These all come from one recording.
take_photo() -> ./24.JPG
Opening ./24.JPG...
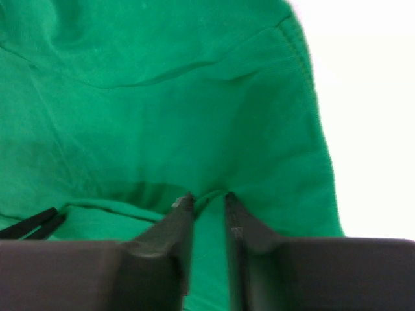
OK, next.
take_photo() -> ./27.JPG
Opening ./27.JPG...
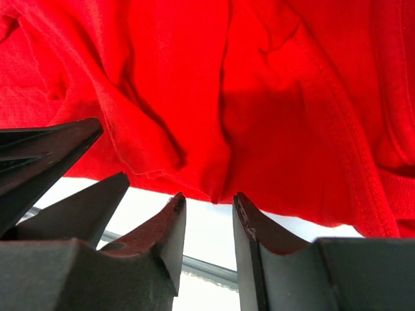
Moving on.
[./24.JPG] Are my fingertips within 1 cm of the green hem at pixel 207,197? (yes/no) no
